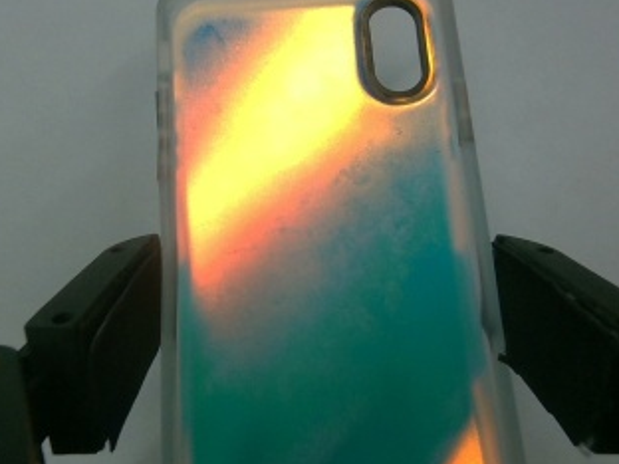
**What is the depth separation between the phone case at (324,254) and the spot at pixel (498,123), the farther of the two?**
Roughly 6.1 cm.

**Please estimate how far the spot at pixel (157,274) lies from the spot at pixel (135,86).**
Roughly 9.4 cm.

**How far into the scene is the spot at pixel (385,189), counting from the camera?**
Roughly 8.9 cm.

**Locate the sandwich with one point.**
There isn't a sandwich in this view.

